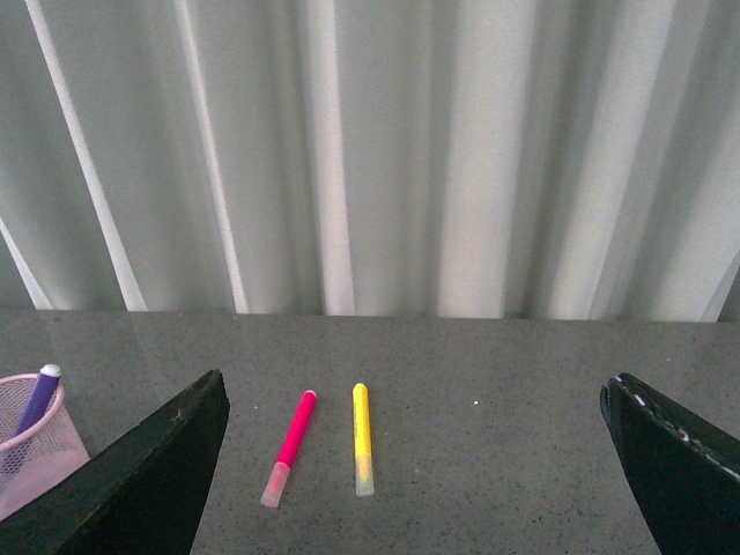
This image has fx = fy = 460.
sideways and vertical correction to aim the gripper at the pink pen at (273, 490)? Roughly is fine. Answer: The offset is 93 millimeters to the left and 286 millimeters down.
How far ahead along the tool axis is the pink pen at (273, 490) from the TCP? Roughly is fine. Answer: 178 millimeters along the approach axis.
